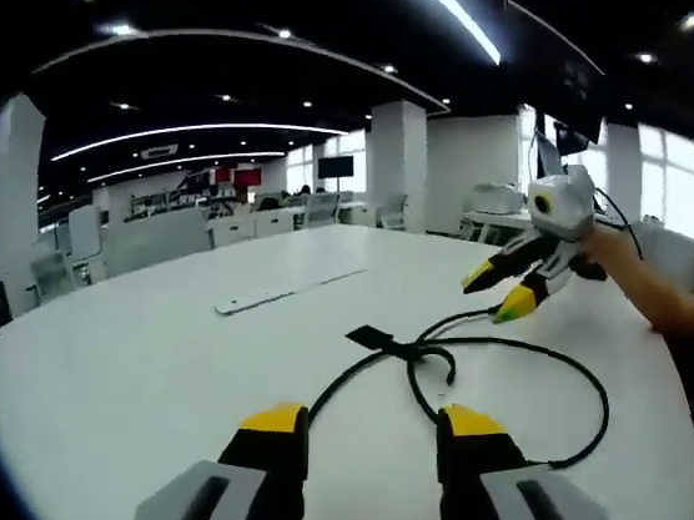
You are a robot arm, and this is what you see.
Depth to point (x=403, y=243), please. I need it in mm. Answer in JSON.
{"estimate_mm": 763}
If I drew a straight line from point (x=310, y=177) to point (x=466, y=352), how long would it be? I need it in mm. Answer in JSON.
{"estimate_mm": 6231}
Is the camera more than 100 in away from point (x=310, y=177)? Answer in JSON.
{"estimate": true}
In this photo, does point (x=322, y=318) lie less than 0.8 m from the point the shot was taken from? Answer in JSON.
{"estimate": true}
